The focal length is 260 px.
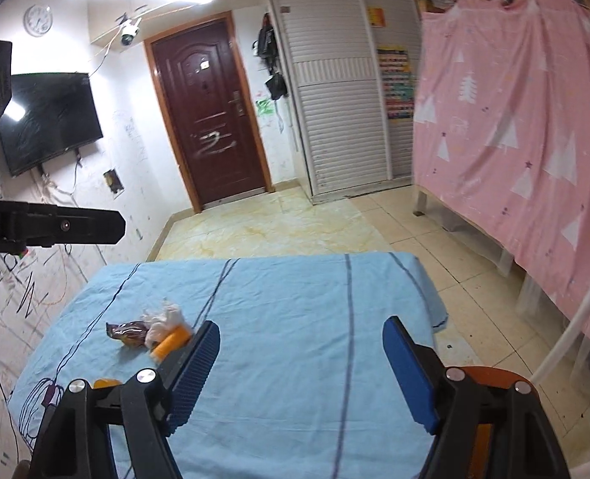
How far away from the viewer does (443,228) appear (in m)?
1.625

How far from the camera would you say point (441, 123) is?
4.239ft

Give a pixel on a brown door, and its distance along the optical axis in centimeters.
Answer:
(208, 112), 232.5 centimeters

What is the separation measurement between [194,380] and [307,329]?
6.88 inches

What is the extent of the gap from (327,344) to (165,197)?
286.4 cm

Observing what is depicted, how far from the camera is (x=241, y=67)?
2.113m

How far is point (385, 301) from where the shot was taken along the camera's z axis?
0.253 metres

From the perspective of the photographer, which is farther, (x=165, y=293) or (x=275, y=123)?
(x=275, y=123)

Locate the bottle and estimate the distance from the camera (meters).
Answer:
(170, 342), 0.240 meters

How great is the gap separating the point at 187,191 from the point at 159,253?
810 millimetres

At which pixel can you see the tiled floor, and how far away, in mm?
(280,222), 2179 mm

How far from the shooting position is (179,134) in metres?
2.360

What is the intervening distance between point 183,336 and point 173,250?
2114mm

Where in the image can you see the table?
[297, 289]

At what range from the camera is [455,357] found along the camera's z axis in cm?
85.9

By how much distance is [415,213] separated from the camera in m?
1.870

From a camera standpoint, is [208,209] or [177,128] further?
[208,209]

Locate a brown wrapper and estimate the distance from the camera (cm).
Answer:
[128, 333], 24.9 cm

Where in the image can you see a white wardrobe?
[340, 95]

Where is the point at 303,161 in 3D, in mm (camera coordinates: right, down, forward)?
(68, -664, 2136)

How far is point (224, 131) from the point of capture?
8.064 ft

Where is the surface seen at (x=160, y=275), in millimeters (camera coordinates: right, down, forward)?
(-217, 56, 378)

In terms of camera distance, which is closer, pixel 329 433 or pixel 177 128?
pixel 329 433
